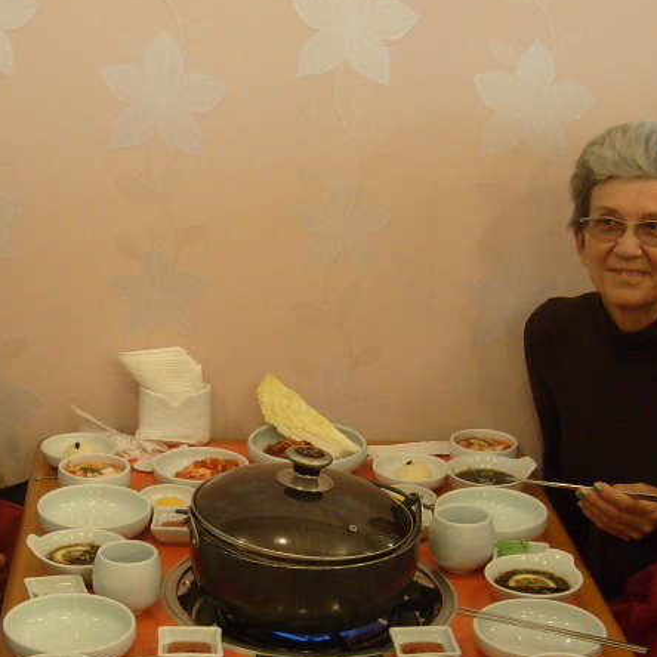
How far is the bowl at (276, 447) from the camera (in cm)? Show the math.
Endpoints: (247, 440), (367, 452)
Actual size ~ 17.7 cm
Size in the image = sqrt((367 - 247)**2 + (452 - 440)**2) = 121 px
Focal length ~ 1530 px
Distance from the camera = focal length * actual size / size in the image = 1530 * 17.7 / 121 = 223.8 cm
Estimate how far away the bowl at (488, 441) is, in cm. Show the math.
Endpoints: (449, 442), (518, 443)
Actual size ~ 10.4 cm
Size in the image = sqrt((518 - 449)**2 + (443 - 442)**2) = 69 px
Distance from the camera = focal length * actual size / size in the image = 1530 * 10.4 / 69 = 230.6 cm
